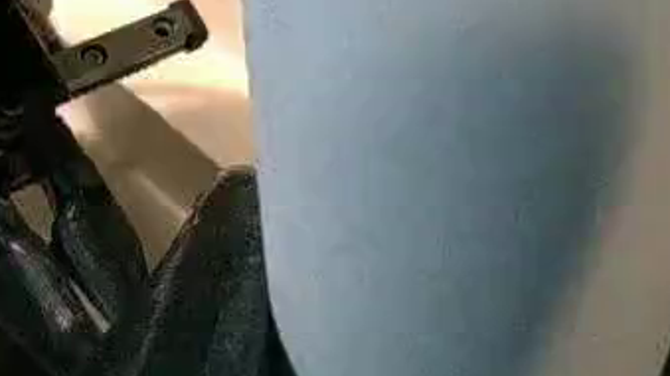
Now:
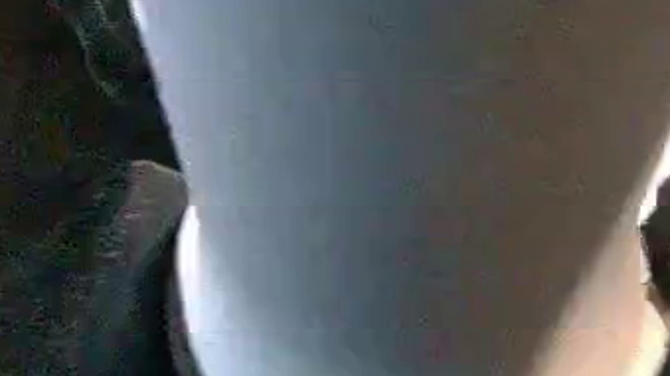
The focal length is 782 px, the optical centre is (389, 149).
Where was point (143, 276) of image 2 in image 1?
on the gripper
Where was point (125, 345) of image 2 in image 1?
on the gripper
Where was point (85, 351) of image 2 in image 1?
on the gripper
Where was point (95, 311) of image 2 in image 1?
on the gripper
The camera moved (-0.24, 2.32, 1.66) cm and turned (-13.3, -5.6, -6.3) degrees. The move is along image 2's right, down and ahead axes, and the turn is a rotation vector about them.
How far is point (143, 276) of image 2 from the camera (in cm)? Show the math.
Match in image 1: it moves with the camera, so can't triangulate
Depth by eye ≈ 7.8 cm
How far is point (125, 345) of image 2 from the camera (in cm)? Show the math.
Match in image 1: it moves with the camera, so can't triangulate
Depth by eye ≈ 7.3 cm
